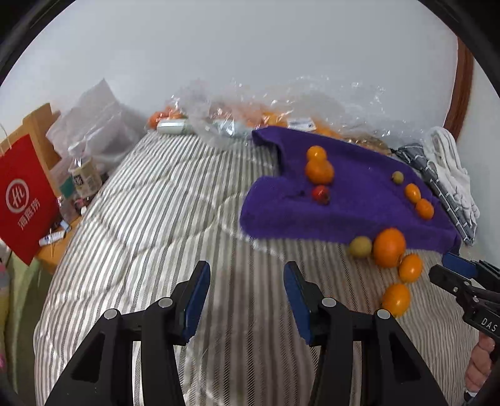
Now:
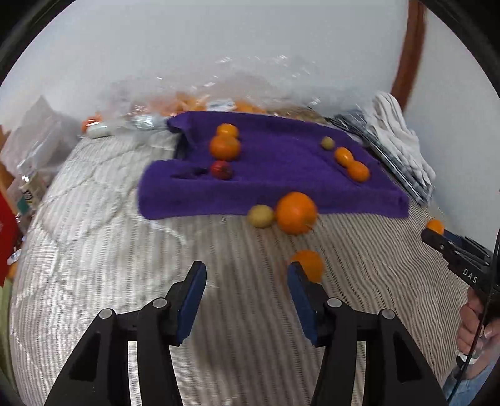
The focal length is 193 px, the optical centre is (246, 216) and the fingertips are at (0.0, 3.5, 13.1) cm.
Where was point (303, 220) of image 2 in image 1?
[397, 255]
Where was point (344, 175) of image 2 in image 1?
[412, 211]
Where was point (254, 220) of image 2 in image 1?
[355, 250]
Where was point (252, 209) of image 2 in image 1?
[354, 240]
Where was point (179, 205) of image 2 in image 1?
[287, 227]
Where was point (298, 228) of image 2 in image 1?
[391, 262]
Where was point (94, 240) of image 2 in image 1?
[179, 250]
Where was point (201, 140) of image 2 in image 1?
[290, 158]
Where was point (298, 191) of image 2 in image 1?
[394, 227]
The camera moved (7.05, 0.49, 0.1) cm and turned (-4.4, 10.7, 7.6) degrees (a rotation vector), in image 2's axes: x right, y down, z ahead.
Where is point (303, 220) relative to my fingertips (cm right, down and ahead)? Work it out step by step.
Same point in image 1: (397, 255)
Lens distortion: too large to triangulate
Depth by eye: about 17.1 cm
Right of the camera: about 5.2 cm
Down from the camera: about 0.3 cm
Offset = (right, down, depth) - fingertips = (5.2, 0.3, 17.1) - (0.0, 3.5, 13.1) = (5.2, -3.2, 4.0) cm
Is that point where the fingertips would close? no
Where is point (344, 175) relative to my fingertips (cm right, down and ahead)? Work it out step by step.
Same point in image 1: (412, 211)
Lens distortion: too large to triangulate
Depth by eye: about 28.2 cm
Right of the camera: about 16.1 cm
Down from the camera: about -6.8 cm
Offset = (right, down, depth) - fingertips = (16.1, -6.8, 28.2) - (0.0, 3.5, 13.1) = (16.1, -10.3, 15.1) cm
Is that point where the fingertips would close? no
